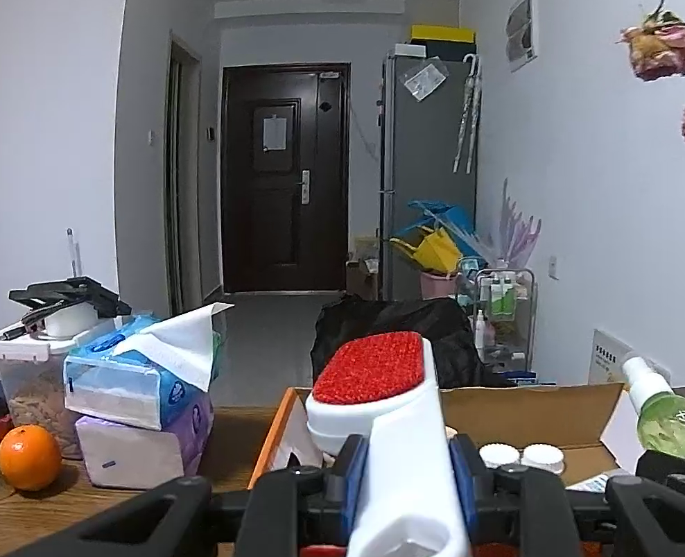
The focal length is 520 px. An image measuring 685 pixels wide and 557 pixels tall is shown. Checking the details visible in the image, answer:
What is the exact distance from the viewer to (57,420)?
446mm

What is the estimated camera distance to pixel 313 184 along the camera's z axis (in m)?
4.726

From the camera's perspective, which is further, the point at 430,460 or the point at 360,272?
the point at 360,272

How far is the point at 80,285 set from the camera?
0.461 m

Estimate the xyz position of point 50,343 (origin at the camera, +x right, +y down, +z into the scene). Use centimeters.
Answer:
(-27.7, 5.5, 43.1)

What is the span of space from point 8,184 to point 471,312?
2.566 metres

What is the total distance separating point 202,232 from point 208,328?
3.965 metres

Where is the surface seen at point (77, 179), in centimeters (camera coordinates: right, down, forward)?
(-142.6, -54.4, 249.1)

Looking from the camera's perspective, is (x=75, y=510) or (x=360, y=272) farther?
(x=360, y=272)

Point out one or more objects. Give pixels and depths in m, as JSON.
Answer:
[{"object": "bottle", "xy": [673, 418], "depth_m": 0.193}, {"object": "orange cardboard box", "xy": [552, 404], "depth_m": 0.457}, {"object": "white lint brush", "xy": [392, 432], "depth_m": 0.141}]

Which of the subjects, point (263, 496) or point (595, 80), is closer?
point (263, 496)

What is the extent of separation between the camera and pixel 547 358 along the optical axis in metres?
1.880

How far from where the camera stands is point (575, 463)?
17.01 inches

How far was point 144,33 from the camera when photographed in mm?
2716

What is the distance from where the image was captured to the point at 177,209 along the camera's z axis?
3.808 metres

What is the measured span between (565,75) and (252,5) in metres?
3.460

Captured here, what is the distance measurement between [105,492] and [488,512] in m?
0.421

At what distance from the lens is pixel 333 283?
4.861 metres
